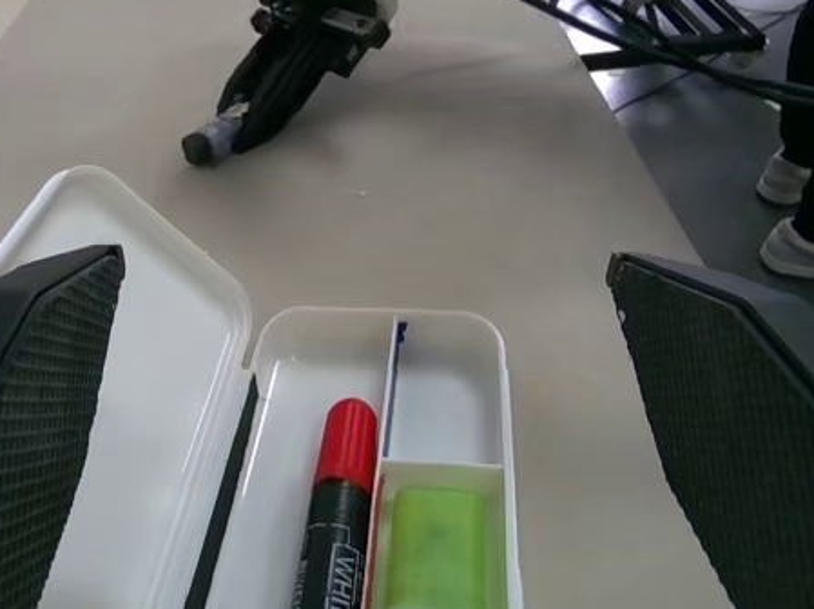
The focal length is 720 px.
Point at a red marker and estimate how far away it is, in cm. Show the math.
Pixel: (338, 519)
Opposite edges: (306, 527), (369, 535)
Size in the image = sqrt((369 - 306)^2 + (535 - 527)^2) = 64 px
True size ≈ 1.7 cm
Distance = focal length * true size / size in the image = 720 * 1.7 / 64 = 19.1 cm
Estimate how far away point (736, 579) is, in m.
0.072
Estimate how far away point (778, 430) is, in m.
0.065
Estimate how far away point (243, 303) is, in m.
0.254
